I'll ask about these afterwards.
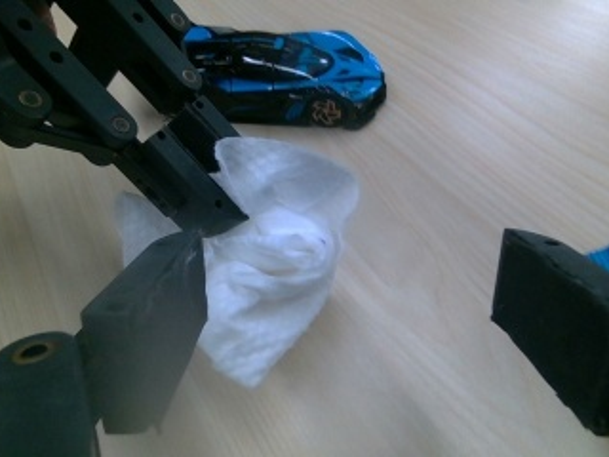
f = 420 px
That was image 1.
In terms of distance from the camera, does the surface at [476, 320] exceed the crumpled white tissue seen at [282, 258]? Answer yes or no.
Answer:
yes
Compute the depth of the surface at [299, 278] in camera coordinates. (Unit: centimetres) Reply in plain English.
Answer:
It's about 11.5 cm away.
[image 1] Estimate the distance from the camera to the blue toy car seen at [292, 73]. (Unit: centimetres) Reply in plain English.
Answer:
The depth is 23.4 cm.
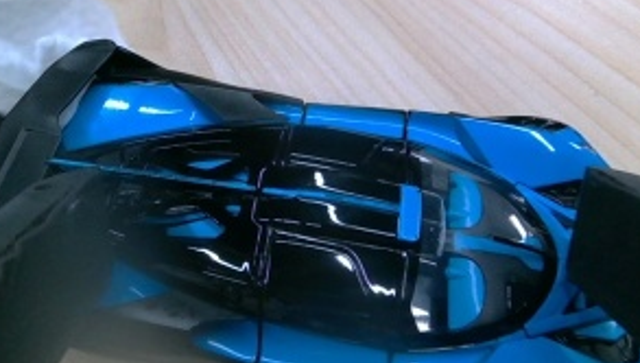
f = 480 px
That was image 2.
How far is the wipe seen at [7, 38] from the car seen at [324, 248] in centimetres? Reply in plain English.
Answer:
8.5 cm or so.
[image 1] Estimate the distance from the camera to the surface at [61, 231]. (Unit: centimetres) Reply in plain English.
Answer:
It's about 20.8 cm away.
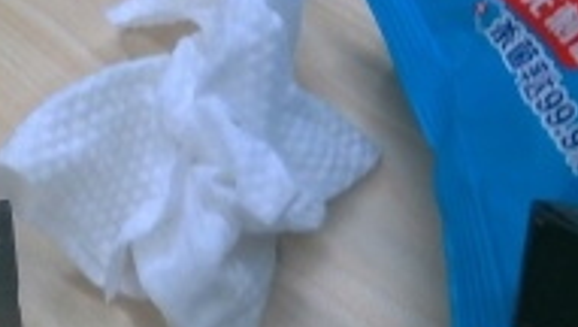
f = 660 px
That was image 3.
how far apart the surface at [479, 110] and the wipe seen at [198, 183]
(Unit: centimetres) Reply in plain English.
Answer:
Approximately 6.0 cm.
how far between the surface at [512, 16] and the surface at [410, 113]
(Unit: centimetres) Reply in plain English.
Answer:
Roughly 4.5 cm.
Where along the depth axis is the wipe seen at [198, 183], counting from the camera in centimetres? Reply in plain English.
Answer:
The wipe seen at [198, 183] sits about 13.8 cm away.
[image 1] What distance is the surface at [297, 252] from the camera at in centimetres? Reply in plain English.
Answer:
The surface at [297, 252] sits about 12.0 cm away.
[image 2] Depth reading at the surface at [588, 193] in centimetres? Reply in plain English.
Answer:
8.2 cm from the camera.
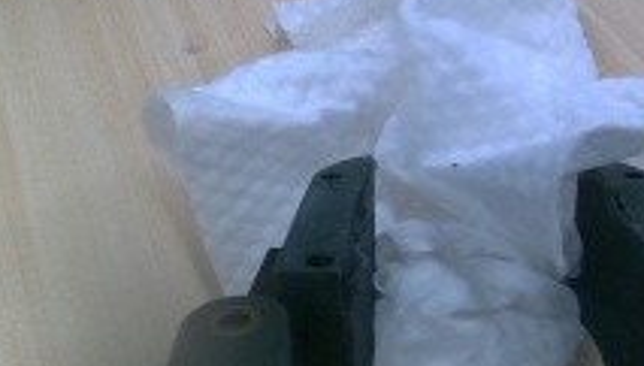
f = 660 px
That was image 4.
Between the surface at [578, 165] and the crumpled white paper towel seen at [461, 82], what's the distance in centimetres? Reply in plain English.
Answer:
The distance is about 2.0 cm.
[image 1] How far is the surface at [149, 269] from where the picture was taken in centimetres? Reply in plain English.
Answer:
Depth: 7.2 cm.
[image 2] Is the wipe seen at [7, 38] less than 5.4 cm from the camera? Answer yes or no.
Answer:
no
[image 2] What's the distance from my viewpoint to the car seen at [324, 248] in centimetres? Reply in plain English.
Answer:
8.9 cm from the camera.
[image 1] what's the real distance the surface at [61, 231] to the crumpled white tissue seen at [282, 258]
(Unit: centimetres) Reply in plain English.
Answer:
Around 14.6 cm.
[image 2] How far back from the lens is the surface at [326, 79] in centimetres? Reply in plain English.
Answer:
15.0 cm or so.
